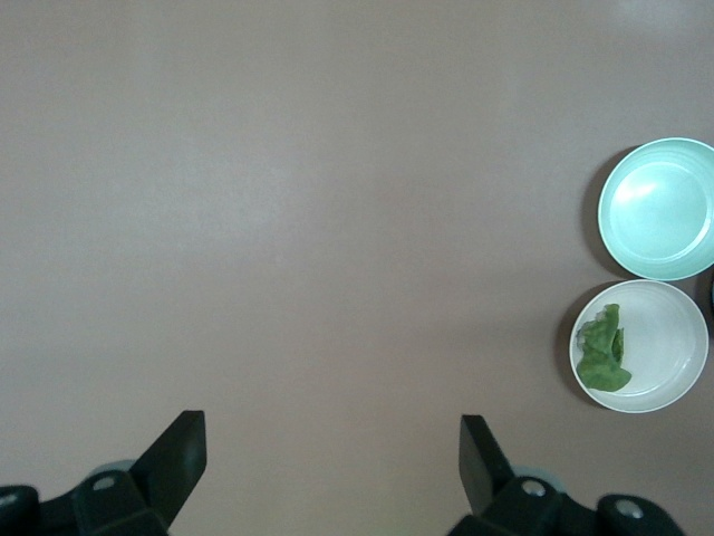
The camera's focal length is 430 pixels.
Distance from the point at (99, 261) to the lettuce at (605, 352)? A rough figure will do.
Answer: 75 cm
I want to know how far the lettuce at (605, 352) is from the camera. A rough figure will do.
Answer: 61 cm
Need depth of the point at (170, 92) from the camera. A rough figure will do.
Answer: 62 cm
Tell me the distance from the camera to the point at (181, 383). A rough figure will do.
Answer: 66 cm
